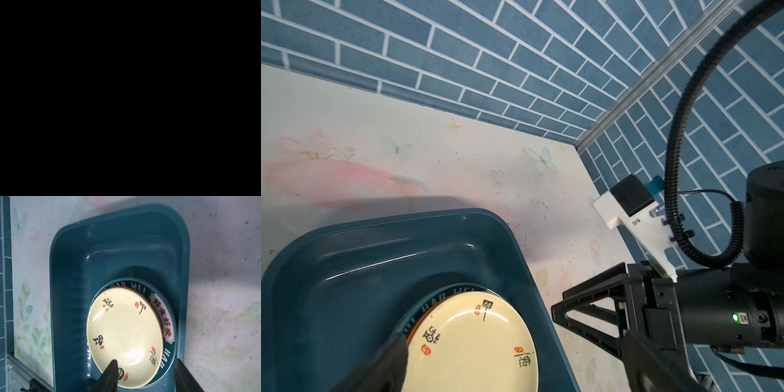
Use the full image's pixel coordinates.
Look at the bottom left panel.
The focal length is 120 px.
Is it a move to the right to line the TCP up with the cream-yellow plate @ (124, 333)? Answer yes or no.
No.
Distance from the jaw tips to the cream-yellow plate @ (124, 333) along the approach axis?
3.6 in.
